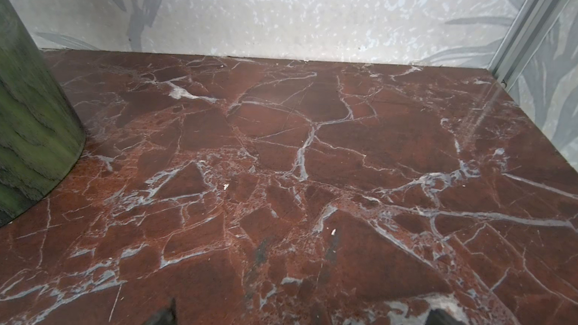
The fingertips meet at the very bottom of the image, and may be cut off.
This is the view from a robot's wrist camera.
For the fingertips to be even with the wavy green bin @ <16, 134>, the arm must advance 12 cm.
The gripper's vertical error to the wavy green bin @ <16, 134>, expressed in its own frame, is 3 cm up.
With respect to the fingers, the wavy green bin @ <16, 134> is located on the left.
